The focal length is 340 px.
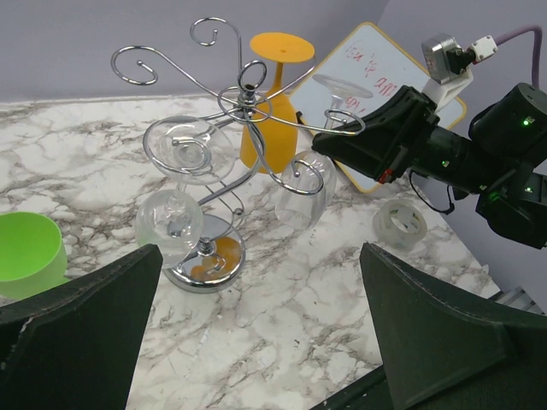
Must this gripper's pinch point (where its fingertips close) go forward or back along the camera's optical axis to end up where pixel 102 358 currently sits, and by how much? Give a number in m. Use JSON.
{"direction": "back", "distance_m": 0.051}

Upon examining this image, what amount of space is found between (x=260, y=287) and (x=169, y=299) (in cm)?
15.1

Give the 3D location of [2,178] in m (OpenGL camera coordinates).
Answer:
(-0.456, 0.050, -0.550)

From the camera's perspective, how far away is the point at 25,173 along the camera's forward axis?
1.863ft

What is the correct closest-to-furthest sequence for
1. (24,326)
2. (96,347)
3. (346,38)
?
(24,326) → (96,347) → (346,38)

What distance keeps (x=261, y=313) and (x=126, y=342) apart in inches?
18.01

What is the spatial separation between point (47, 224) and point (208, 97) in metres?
0.561

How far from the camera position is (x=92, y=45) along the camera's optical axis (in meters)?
0.640

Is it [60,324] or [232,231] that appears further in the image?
[232,231]

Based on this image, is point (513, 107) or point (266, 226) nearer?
point (513, 107)

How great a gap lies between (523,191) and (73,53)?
765mm

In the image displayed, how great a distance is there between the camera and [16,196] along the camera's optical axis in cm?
54.1

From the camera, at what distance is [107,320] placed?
0.102 meters

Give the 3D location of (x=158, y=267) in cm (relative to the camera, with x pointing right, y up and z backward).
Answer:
(-5.2, -2.6, -14.6)

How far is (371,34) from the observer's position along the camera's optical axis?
0.802 metres

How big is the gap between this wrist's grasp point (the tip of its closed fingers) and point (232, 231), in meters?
0.463

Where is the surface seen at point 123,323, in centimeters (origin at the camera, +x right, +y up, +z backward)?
(-5.1, -3.8, -11.2)

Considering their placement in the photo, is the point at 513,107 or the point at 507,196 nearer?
the point at 513,107

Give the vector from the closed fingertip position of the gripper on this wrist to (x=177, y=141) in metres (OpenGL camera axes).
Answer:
(-0.071, 0.072, -0.114)

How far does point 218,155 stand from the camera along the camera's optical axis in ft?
0.901

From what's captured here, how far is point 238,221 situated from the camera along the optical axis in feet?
2.112

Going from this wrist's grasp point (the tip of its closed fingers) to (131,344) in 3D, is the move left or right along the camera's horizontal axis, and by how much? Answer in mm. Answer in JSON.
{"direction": "left", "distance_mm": 45}

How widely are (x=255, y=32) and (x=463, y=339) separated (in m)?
0.840

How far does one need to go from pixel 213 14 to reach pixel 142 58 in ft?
0.580

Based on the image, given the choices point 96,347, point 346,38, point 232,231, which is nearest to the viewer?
point 96,347

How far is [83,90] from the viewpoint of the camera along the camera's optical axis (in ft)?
2.310

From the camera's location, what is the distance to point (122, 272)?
4.39 inches
